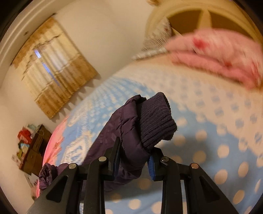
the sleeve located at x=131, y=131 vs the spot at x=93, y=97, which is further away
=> spot at x=93, y=97
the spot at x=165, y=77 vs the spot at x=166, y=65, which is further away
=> spot at x=166, y=65
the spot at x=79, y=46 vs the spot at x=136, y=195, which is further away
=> spot at x=79, y=46
